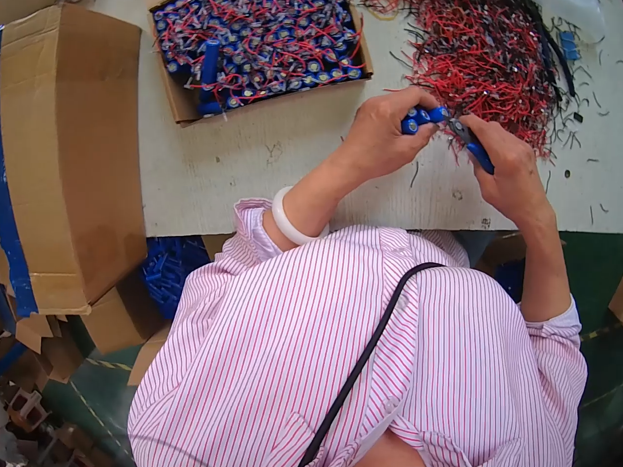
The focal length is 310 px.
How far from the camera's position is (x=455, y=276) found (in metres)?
0.246

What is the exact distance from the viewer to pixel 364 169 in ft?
0.931

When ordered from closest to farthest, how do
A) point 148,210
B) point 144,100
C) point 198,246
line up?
point 144,100
point 148,210
point 198,246

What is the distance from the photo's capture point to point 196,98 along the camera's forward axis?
33.2cm

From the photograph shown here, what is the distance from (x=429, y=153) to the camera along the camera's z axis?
13.75 inches

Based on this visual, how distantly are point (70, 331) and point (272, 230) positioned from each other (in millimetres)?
2301

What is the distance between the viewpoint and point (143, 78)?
329mm

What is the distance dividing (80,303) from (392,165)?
1.195 ft

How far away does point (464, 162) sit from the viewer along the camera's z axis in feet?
1.138

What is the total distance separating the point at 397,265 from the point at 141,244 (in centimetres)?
34.9

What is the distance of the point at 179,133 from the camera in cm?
35.8

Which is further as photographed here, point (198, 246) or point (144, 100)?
point (198, 246)

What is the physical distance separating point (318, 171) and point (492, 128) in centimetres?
18.9

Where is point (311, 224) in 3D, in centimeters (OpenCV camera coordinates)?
(0.0, -1.0, 33.1)

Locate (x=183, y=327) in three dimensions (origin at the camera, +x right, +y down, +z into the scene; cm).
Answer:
(-10.3, 7.7, 22.6)

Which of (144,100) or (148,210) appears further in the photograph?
(148,210)

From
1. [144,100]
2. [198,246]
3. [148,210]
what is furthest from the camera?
[198,246]

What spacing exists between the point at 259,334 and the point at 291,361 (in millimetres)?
34

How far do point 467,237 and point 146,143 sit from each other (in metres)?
0.535

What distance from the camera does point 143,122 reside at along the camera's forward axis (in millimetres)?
351

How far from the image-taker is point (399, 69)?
0.315 metres

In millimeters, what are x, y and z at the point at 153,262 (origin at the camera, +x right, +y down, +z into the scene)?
(-400, 73, 703)
